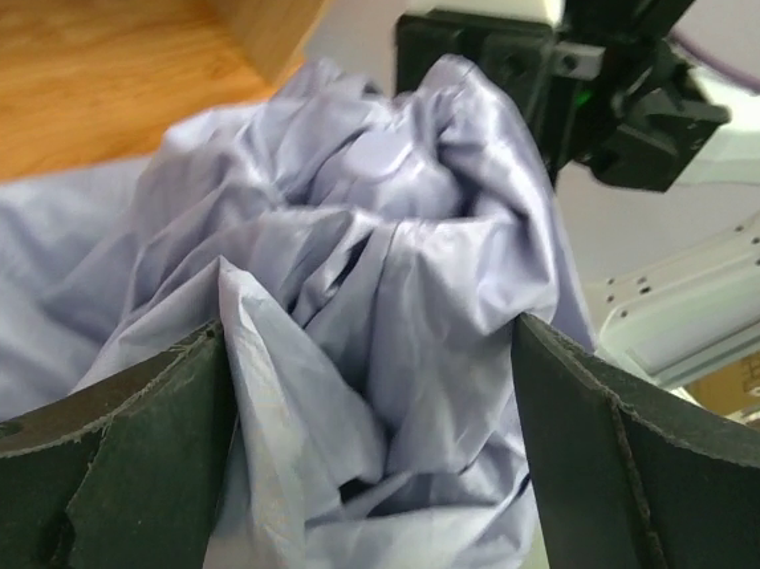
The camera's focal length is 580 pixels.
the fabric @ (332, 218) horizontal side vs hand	left
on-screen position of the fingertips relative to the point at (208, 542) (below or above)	above
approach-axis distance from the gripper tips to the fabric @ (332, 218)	1.6 cm
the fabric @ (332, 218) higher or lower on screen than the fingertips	higher
